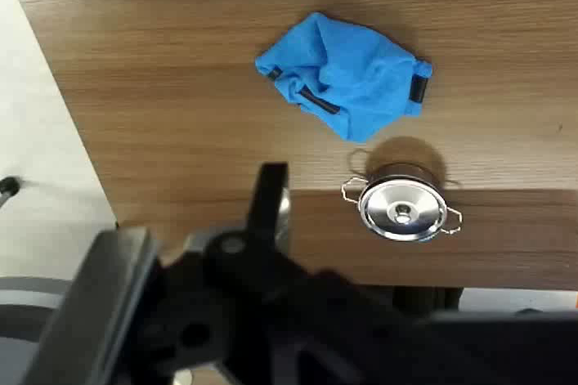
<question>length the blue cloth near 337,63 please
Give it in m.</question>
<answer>0.15 m or so.</answer>
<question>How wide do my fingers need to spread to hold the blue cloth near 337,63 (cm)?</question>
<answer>Somewhere near 11 cm.</answer>
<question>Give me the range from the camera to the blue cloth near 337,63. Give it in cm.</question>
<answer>The camera is 56 cm from the blue cloth near 337,63.</answer>
